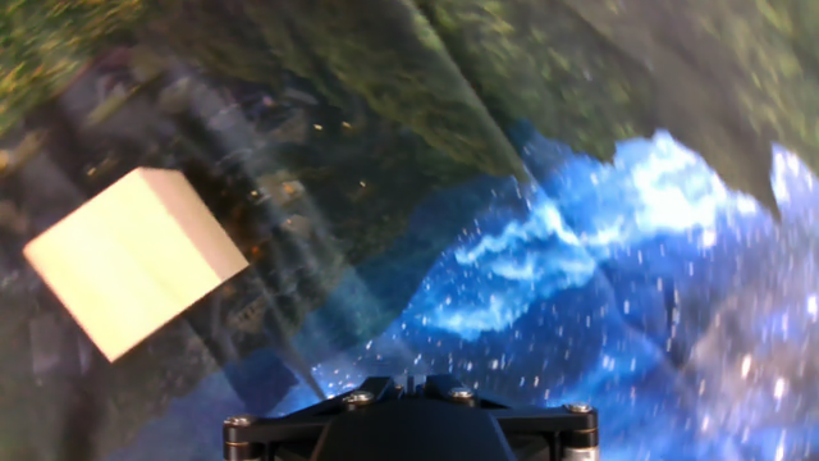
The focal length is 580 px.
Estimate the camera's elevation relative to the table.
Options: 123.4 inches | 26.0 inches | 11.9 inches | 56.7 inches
11.9 inches
